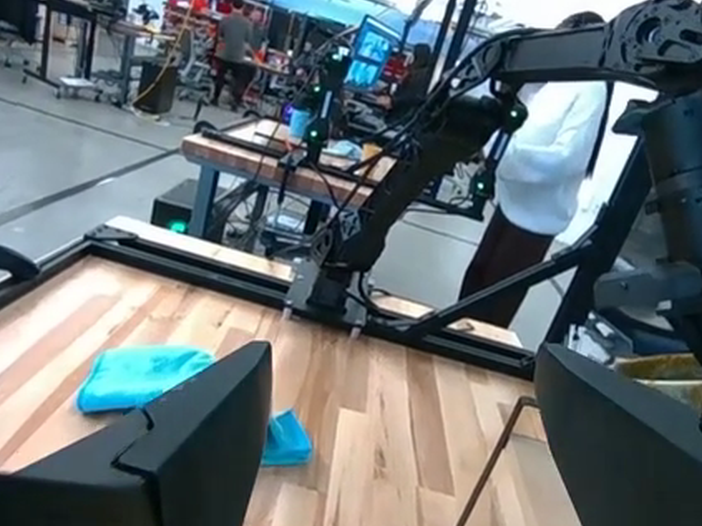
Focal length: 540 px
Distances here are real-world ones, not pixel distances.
(1) Straight-line distance, pixel (510, 390) to pixel (148, 65)? No need to be exact. Reply in plain English.
Solution: The distance from pixel (510, 390) to pixel (148, 65) is 5398 mm.
(2) What depth does the camera see pixel (510, 390) at? No need to be exact. Reply in plain English.
Solution: The camera sees pixel (510, 390) at a depth of 805 mm.
(3) If I drew a straight line from pixel (279, 281) to pixel (12, 234), how long would it be? No need to be exact. Reply in plain English.
Solution: The distance separating pixel (279, 281) and pixel (12, 234) is roughly 2321 mm.
(4) how far away is pixel (12, 234) from the camera in this shot
No need to be exact. Reply in plain English.
Solution: Seen from the camera, pixel (12, 234) lies at a depth of 2638 mm.
